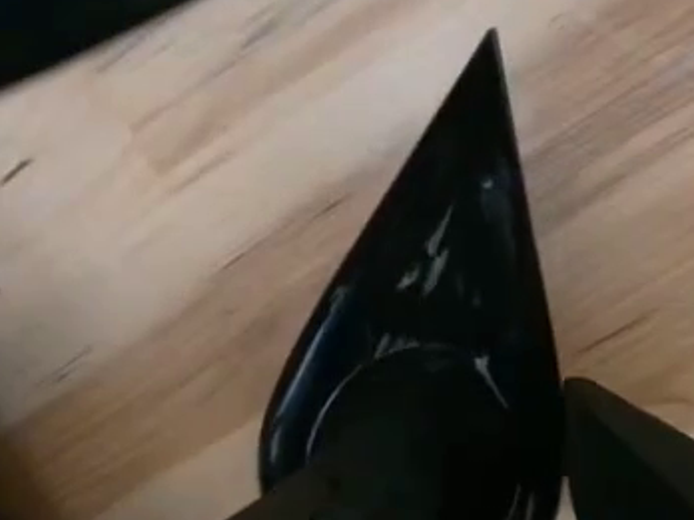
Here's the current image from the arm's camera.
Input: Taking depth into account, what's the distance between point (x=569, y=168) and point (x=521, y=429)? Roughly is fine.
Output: 49 mm
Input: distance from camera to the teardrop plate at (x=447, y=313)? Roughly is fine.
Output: 103 mm
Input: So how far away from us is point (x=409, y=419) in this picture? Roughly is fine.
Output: 89 mm
